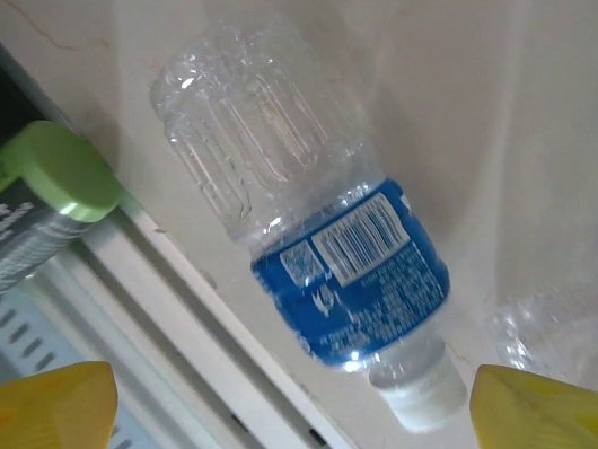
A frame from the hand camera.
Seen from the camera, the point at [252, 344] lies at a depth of 0.219 m.
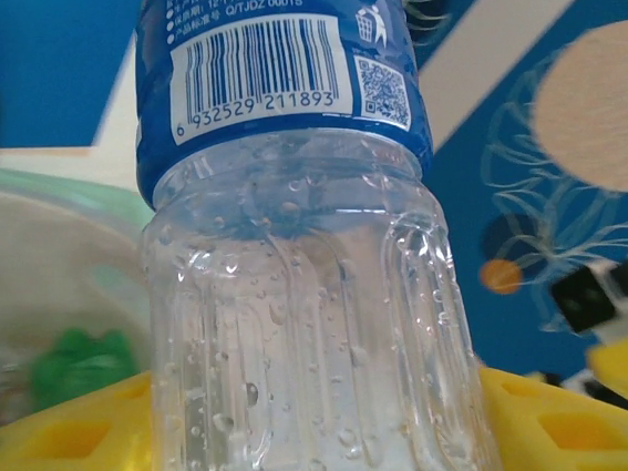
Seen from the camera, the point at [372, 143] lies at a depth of 0.085 m.
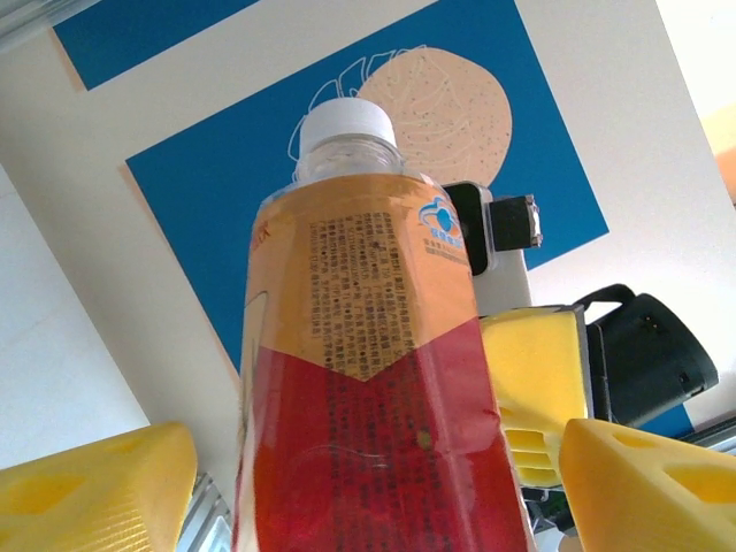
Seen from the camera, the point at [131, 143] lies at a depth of 0.667 m.
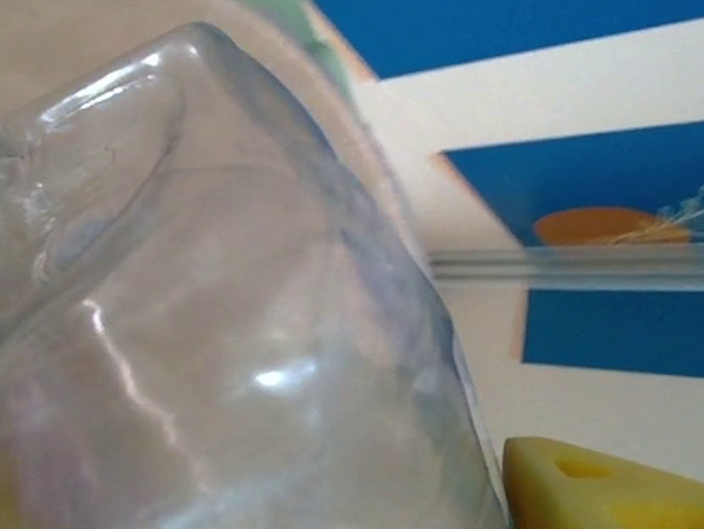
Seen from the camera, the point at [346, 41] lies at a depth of 0.523 m.
